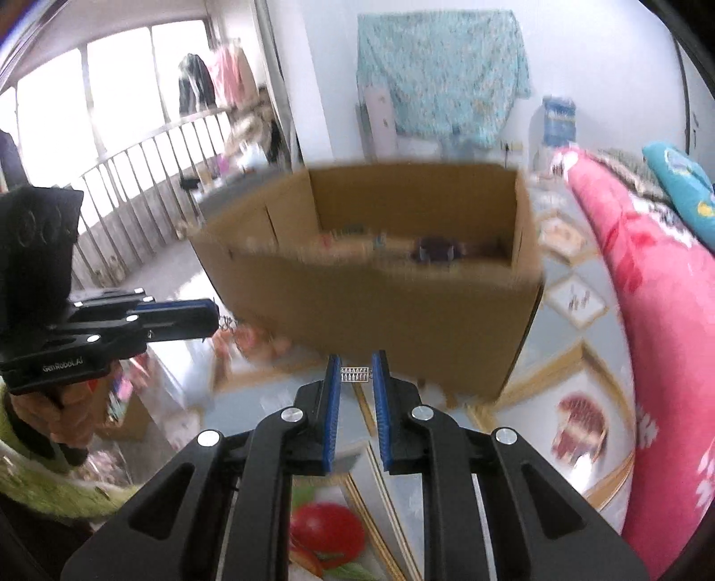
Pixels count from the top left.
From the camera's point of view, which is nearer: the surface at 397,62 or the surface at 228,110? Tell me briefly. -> The surface at 397,62 is the nearer one.
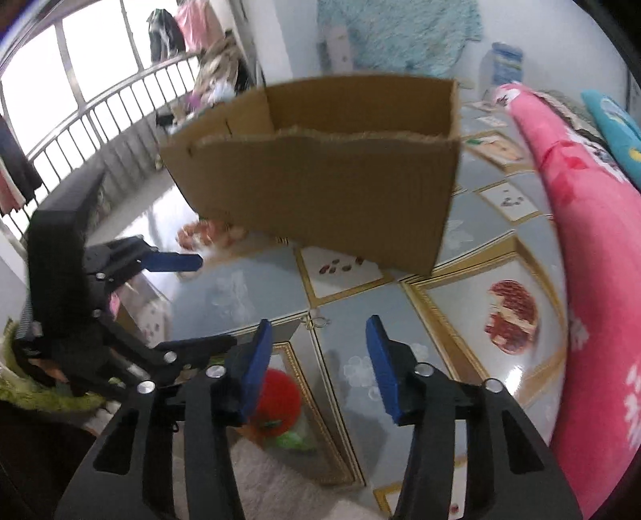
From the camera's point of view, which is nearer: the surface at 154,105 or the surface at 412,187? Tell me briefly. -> The surface at 412,187 is the nearer one.
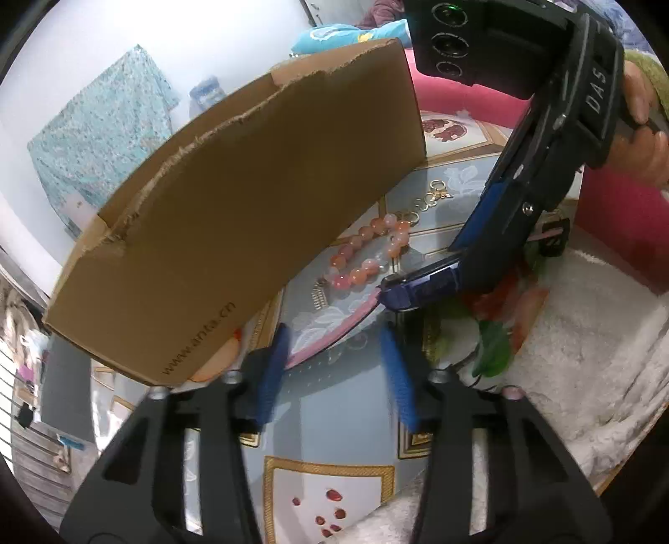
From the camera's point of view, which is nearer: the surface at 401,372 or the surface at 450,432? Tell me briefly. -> The surface at 450,432 is the nearer one.
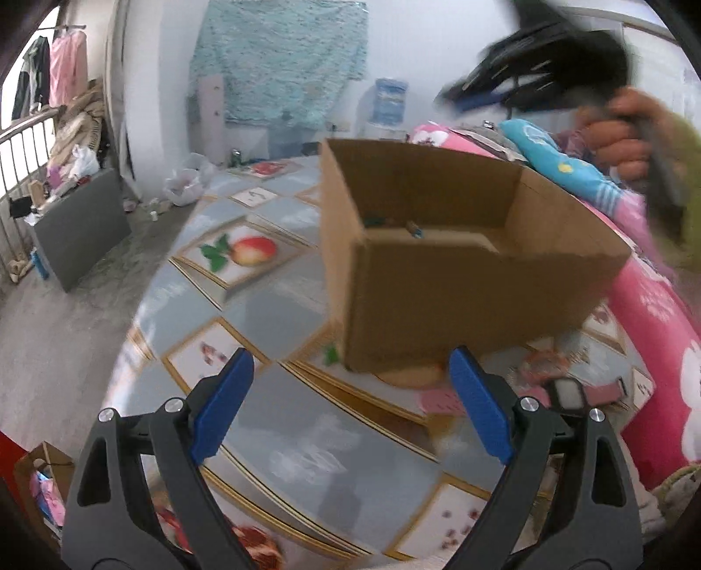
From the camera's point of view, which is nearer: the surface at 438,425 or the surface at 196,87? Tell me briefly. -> The surface at 438,425 is the nearer one.
